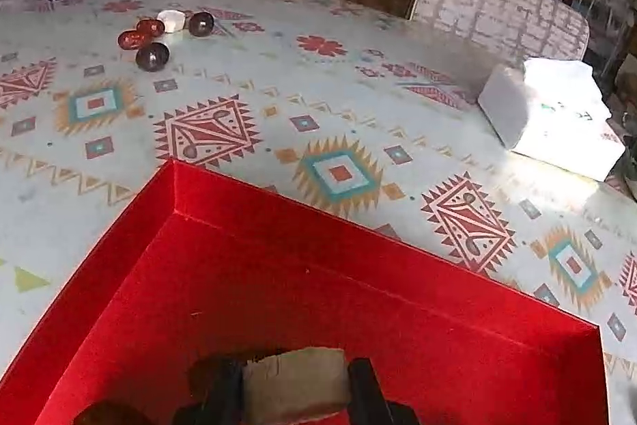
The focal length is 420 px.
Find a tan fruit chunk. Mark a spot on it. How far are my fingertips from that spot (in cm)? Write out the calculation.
Where the fingertips would meet: pixel (295, 370), depth ≈ 13.1 cm
Tan fruit chunk: pixel (295, 389), depth ≈ 10.4 cm
Forward = object depth − fingertip depth = 10.4 − 13.1 = -2.7 cm
Right of the fingertips ≈ 0.0 cm
Down from the fingertips ≈ -0.2 cm
Total distance = √(forward² + right² + down²) = √((-2.7)² + 0.0² + (-0.2)²) = 2.7 cm
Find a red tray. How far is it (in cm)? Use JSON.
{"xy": [367, 278], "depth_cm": 19.8}
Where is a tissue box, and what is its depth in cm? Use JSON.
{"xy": [550, 117], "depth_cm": 29.9}
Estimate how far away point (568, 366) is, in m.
0.185
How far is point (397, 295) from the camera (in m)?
0.200
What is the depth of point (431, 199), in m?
0.265
